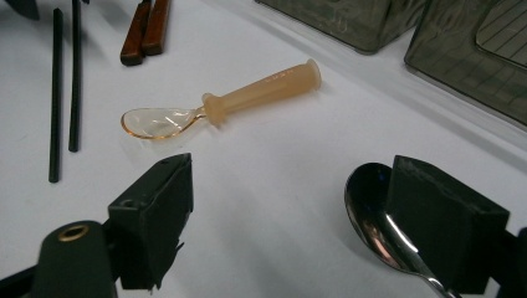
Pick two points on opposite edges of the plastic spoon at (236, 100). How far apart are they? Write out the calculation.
Physical span ≈ 12.9 cm
Edge pixels: (127, 131), (320, 77)
Apparent span = √((320 - 127)² + (131 - 77)²) = 200 px
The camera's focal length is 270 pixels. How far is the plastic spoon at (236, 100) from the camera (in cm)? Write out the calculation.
Depth = focal length × physical span / apparent span = 270 × 12.9 / 200 = 17.4 cm
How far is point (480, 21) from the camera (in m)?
0.146
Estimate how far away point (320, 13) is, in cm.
21.9
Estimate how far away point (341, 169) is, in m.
0.149
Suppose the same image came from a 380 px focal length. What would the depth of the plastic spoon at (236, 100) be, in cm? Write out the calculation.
Depth = focal length × physical span / apparent span = 380 × 12.9 / 200 = 24.5 cm
